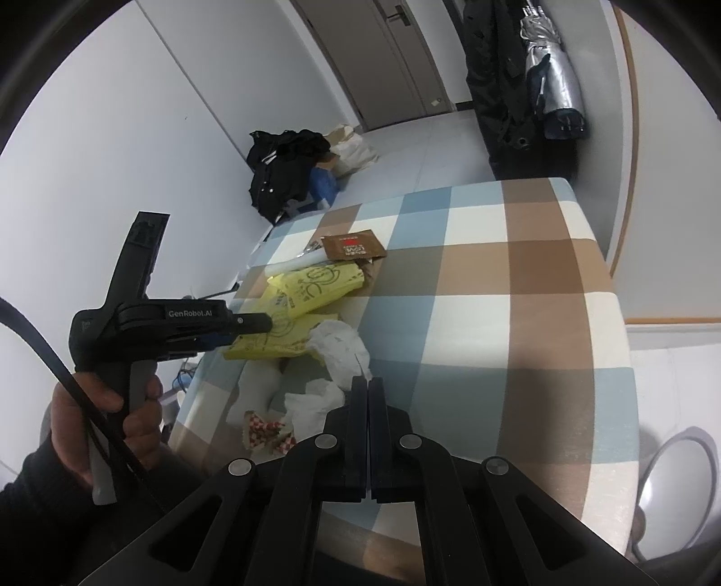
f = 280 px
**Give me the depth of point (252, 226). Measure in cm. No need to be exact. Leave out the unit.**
123

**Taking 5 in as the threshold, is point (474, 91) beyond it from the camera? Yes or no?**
yes

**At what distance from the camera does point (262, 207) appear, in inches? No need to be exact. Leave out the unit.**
41

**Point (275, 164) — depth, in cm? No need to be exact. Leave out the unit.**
107

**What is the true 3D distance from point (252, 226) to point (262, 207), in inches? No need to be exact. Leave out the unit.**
9

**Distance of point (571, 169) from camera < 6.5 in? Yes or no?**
no

